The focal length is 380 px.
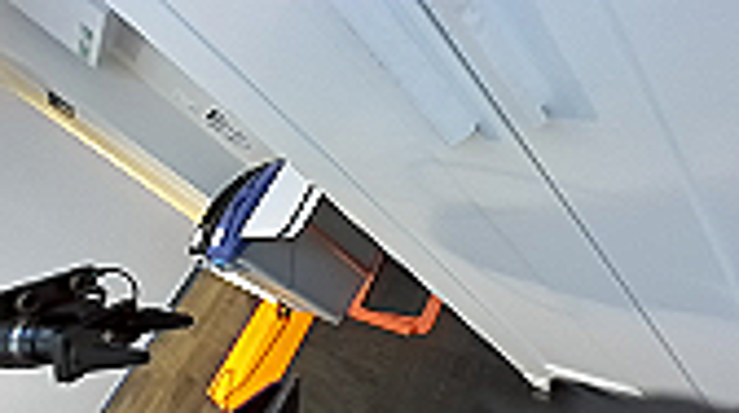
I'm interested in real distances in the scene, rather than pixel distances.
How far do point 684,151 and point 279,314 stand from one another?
6.405ft

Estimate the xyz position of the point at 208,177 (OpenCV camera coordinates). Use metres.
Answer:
(-0.711, -0.152, 1.813)

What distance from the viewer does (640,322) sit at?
0.55m

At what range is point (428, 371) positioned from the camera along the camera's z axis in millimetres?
1277

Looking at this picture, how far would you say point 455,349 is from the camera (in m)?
1.26

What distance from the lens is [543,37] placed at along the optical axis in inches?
10.83

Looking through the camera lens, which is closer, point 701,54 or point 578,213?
point 701,54

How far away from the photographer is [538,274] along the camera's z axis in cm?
56.5

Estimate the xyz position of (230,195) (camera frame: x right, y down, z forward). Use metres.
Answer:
(-0.580, -0.066, 1.735)

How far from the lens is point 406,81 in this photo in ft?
1.11

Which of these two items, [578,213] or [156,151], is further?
[156,151]

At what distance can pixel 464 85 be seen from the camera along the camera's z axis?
34.1 cm

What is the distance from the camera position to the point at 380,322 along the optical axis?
152.3 centimetres

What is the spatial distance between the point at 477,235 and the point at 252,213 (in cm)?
108.3

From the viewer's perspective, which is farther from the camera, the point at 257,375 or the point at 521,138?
the point at 257,375

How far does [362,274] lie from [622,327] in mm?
1220

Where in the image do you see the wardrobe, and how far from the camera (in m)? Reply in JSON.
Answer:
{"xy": [552, 199], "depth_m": 0.410}

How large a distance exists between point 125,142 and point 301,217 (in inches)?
41.57
